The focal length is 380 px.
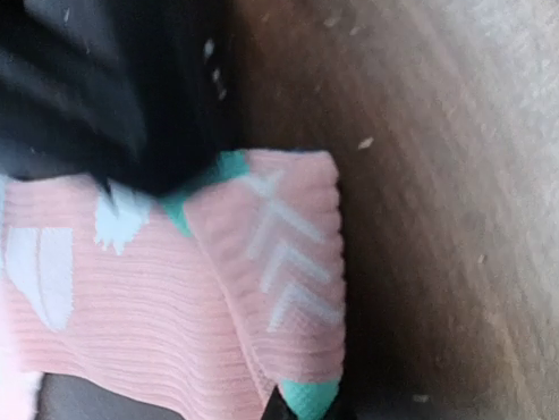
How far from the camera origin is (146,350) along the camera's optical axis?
0.12 metres

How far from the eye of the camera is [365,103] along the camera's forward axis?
80 mm

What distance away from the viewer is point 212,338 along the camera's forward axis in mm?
102

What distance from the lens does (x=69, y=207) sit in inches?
5.04

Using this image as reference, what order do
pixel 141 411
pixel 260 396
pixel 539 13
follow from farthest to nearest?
1. pixel 141 411
2. pixel 260 396
3. pixel 539 13

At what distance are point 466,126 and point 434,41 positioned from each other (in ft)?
0.06

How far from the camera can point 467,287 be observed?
0.250ft

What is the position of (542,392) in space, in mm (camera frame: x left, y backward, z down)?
(-63, -71, 45)

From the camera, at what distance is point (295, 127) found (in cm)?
8.8

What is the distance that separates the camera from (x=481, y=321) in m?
0.08

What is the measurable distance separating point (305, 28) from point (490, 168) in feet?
0.17

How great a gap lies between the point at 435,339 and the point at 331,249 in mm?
34

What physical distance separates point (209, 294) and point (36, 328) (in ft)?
0.36

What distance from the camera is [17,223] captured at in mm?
140

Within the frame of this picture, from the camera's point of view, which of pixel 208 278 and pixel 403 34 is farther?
pixel 208 278

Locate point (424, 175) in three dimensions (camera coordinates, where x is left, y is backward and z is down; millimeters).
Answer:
(-31, -77, -7)

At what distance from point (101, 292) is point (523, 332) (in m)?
0.13

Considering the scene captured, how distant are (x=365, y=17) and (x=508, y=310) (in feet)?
0.24

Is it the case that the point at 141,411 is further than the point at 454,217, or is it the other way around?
the point at 141,411

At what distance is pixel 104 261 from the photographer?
12.1 centimetres

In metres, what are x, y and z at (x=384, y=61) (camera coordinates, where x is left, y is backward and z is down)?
(-0.023, -0.076, -0.032)

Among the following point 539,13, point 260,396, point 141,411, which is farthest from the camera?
point 141,411

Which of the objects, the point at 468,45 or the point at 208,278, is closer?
the point at 468,45
